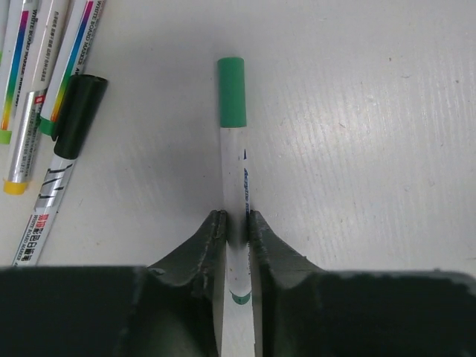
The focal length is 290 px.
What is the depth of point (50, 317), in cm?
3.1
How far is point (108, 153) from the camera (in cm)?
14.7
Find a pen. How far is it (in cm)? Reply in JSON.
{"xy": [53, 10], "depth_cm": 12.5}
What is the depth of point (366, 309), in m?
0.031
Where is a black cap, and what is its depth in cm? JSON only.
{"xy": [86, 89], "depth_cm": 13.1}
